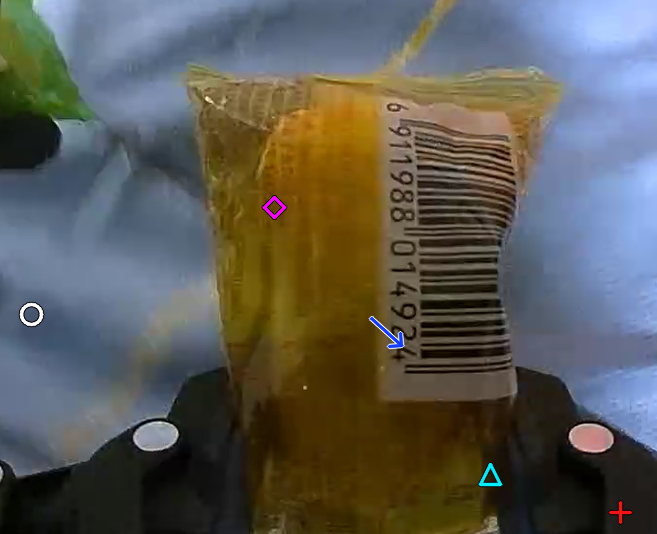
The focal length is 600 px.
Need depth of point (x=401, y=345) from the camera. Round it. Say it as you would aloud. nine centimetres
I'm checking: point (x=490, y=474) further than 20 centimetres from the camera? nope
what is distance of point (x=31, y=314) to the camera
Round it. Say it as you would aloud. nineteen centimetres
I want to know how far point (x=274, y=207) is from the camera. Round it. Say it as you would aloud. ten centimetres
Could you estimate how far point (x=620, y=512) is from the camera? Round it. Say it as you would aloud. six centimetres
